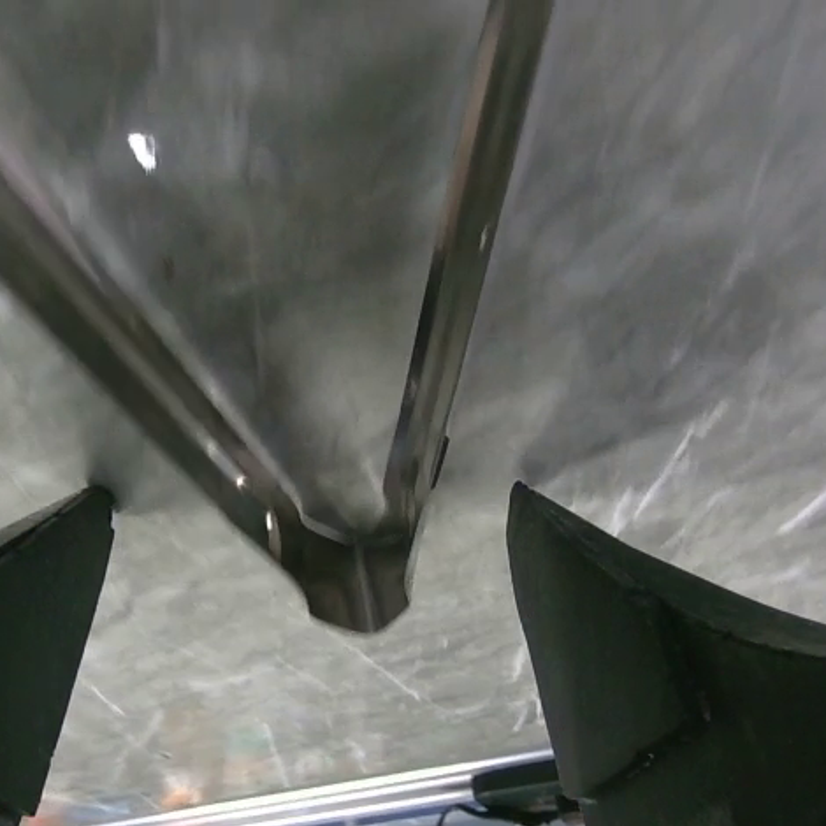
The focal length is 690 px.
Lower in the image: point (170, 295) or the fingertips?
the fingertips
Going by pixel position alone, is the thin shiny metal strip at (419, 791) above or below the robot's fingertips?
below
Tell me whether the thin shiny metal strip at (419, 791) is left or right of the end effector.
right
